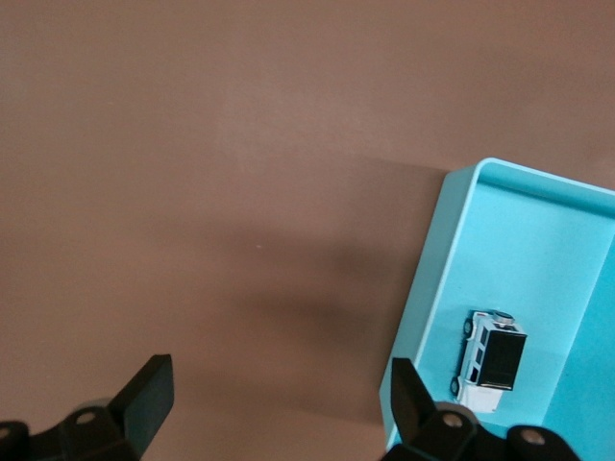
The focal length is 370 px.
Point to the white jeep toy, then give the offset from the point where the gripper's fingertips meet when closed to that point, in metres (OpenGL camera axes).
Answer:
(490, 360), offset (0.217, -0.088, -0.258)

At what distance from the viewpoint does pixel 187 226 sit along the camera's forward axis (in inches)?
17.75

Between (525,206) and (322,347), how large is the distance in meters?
0.30

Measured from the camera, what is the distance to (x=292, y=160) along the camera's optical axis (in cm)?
44.0

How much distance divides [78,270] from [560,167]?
60.2 cm

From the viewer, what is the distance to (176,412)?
485mm

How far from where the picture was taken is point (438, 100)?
0.43 meters

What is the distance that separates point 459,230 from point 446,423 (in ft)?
0.88

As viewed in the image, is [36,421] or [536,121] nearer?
[536,121]

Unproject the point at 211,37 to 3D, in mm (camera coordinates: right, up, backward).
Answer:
(-112, 221, -421)

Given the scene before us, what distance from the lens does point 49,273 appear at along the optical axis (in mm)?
459

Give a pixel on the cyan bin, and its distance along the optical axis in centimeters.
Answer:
[423,289], 40.6 centimeters

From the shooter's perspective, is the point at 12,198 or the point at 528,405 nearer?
the point at 12,198

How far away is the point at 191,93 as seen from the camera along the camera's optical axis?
1.409ft

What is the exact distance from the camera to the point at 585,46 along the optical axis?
42.3 centimetres

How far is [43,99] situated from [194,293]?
0.29 m

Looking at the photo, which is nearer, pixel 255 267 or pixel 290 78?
pixel 290 78

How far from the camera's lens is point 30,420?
0.49 m

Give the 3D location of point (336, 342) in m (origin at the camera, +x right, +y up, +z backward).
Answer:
(0.034, -0.140, -0.472)
